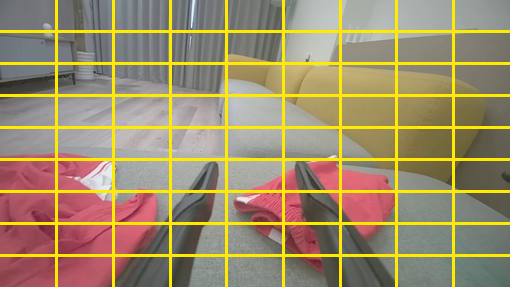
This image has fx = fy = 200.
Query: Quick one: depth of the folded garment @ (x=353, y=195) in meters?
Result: ~0.32 m
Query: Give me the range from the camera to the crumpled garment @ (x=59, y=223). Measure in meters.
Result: ~0.17 m
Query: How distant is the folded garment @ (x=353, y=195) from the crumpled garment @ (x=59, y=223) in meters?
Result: ~0.37 m
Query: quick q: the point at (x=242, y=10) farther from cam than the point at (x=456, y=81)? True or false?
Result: true
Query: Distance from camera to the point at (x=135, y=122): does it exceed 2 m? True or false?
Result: false
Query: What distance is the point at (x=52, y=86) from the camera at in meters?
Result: ~2.00 m
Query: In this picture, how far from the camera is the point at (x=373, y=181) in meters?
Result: ~0.33 m
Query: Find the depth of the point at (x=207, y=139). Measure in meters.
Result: ~1.43 m
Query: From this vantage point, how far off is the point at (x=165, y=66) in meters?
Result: ~3.23 m
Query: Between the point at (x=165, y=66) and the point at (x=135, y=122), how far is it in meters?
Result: ~2.16 m
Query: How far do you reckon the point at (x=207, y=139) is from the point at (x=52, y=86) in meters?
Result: ~2.03 m
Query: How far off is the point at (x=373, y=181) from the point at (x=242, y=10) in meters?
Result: ~3.65 m
